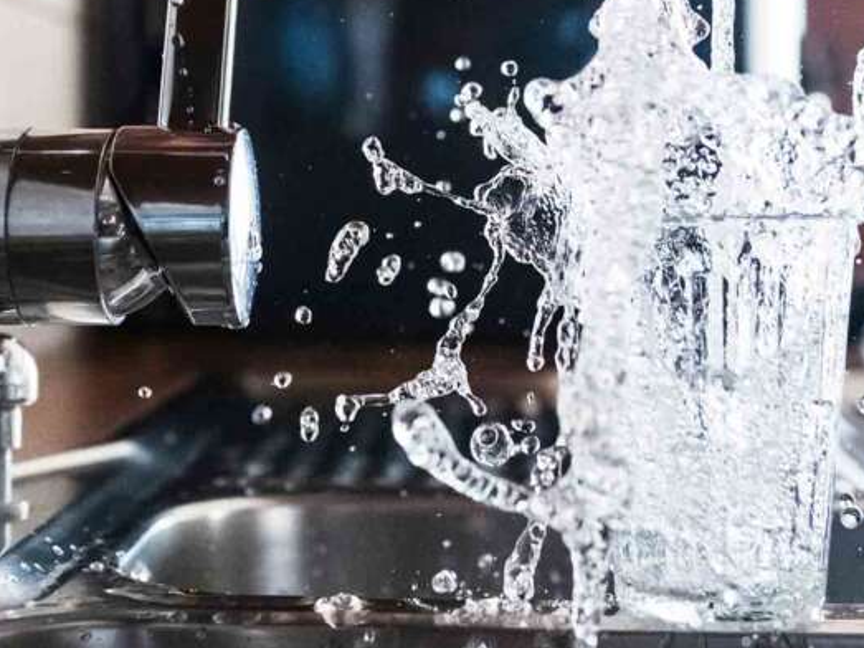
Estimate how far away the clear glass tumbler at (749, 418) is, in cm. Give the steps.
Opposite edges: (749, 218), (713, 621)
Physical span ≈ 15.0 cm
Span in pixels = √((749 - 713)² + (621 - 218)²) = 405 px
Focal length ≈ 1600 px
Distance from the camera = focal length × physical span / span in pixels = 1600 × 15.0 / 405 = 59.3 cm
